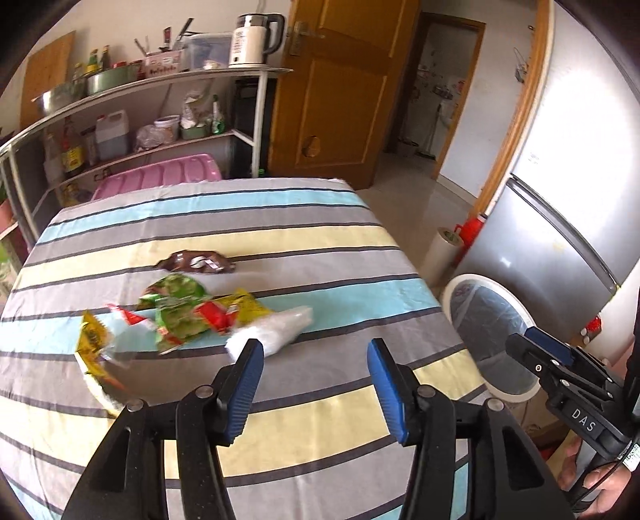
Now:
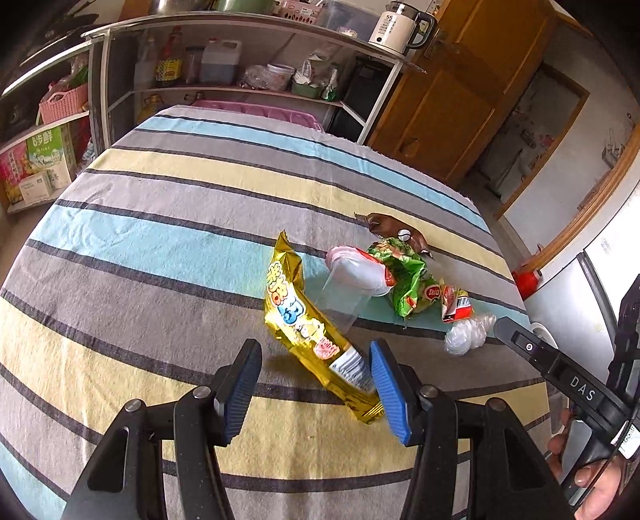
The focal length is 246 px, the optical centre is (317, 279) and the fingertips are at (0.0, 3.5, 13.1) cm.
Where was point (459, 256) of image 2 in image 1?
[287, 251]
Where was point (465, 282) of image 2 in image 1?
[291, 278]
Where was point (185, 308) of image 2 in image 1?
[59, 370]
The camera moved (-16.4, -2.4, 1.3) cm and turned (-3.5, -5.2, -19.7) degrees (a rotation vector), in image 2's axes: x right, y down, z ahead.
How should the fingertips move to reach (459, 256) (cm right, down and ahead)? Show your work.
In image 1: (287, 251)
Lens distortion: too large to triangulate
Depth by eye ≈ 26.1 cm
Right of the camera ≈ 17.2 cm
Down from the camera ≈ -2.9 cm
From the fingertips = (right, down, depth) - fingertips = (17.2, -2.9, 26.1) - (0.0, 3.5, 13.1) = (17.2, -6.4, 13.0) cm
Between the fingers? no
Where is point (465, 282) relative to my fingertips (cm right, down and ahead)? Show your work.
In image 1: (291, 278)
Lens distortion: too large to triangulate
Depth by eye ≈ 23.5 cm
Right of the camera ≈ 16.3 cm
Down from the camera ≈ 0.3 cm
From the fingertips = (right, down, depth) - fingertips = (16.3, 0.3, 23.5) - (0.0, 3.5, 13.1) = (16.3, -3.2, 10.4) cm
Between the fingers? no
